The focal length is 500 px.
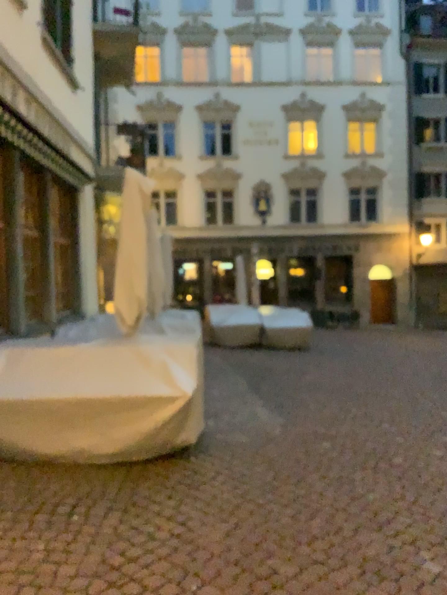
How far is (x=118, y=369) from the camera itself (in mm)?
4000

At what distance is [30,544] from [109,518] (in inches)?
18.7

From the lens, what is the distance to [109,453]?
12.5ft

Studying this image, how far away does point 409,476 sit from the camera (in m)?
3.90

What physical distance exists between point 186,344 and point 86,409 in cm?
96

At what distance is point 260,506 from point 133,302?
79.2 inches

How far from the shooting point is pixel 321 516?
316 cm

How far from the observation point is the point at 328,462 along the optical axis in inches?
163

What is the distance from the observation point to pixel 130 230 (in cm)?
434

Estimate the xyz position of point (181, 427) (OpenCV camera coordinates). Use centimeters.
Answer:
(-32, 108, 396)

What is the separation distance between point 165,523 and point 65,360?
1.65 meters

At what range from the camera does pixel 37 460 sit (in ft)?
12.7

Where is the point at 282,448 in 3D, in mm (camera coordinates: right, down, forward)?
(517, 1380, 4402)

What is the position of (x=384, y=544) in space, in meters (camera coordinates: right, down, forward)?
(0.91, 1.43, 2.85)

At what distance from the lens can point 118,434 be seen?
3.81 meters

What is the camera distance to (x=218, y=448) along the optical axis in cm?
432
